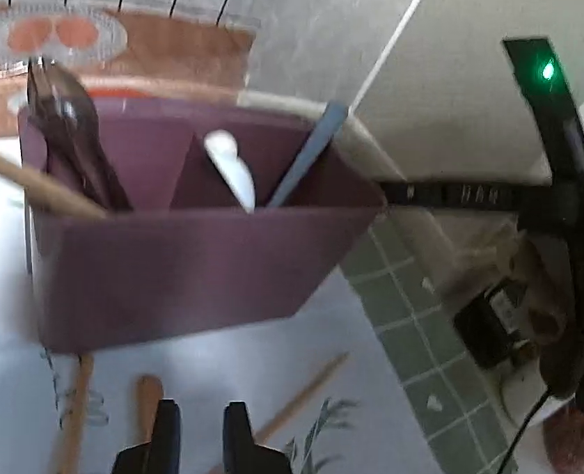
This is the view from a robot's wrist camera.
What's the distance to the dark metal utensil at (74, 135) from the camera position? Round it.
17 centimetres
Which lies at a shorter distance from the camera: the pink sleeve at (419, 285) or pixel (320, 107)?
I don't see the pink sleeve anywhere in the frame.
Locate a wooden chopstick and estimate the distance from the camera (centimetres).
(304, 396), 26 centimetres
What is the distance between the camera and pixel (198, 408)? Round it.
22 centimetres
